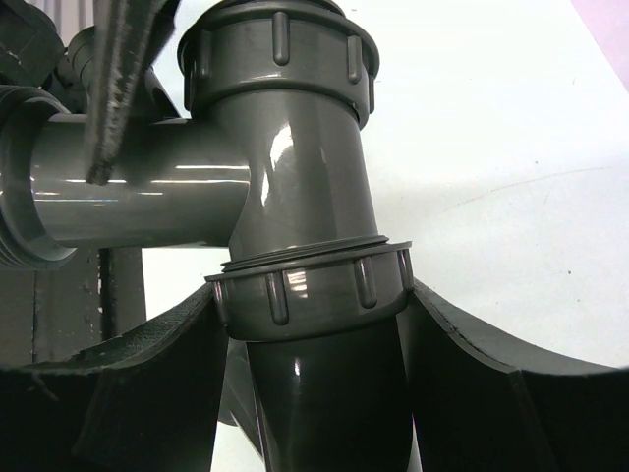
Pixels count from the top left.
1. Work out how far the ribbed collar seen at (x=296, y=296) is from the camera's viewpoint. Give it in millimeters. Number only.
109
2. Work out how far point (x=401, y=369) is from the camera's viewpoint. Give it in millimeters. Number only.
122
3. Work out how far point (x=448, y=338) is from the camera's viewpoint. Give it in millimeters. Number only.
90
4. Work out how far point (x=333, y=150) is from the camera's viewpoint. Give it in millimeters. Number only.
123
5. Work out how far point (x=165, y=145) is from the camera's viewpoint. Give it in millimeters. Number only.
124
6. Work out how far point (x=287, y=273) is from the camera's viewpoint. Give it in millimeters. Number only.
109
